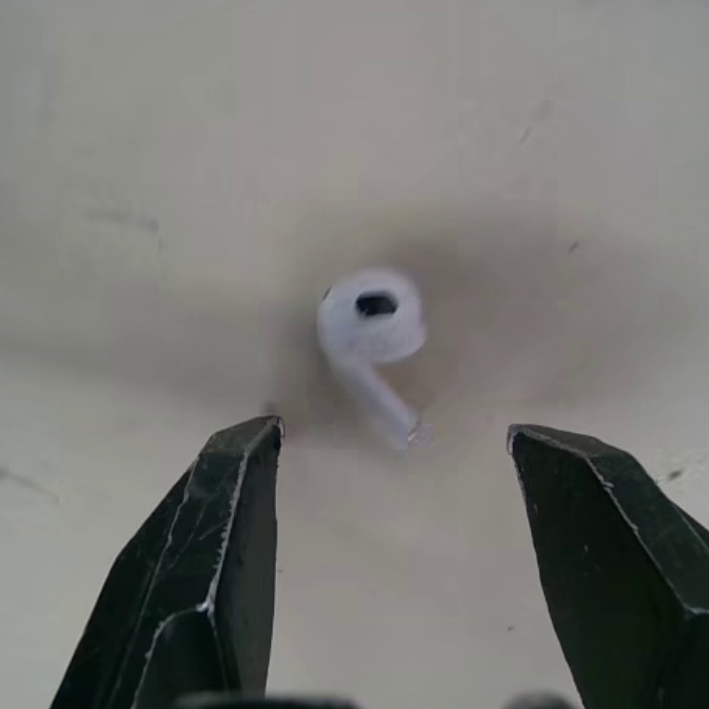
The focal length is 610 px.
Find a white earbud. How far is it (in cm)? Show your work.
Pixel: (370, 323)
Edge pixels: (371, 270), (373, 421)
Span in the image = sqrt((373 - 371)^2 + (421 - 270)^2) = 151 px
Physical span: about 2.5 cm
Depth = focal length * physical span / span in the image = 610 * 2.5 / 151 = 10.1 cm
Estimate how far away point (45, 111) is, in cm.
9.0
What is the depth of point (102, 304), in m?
0.097
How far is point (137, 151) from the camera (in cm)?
9.2
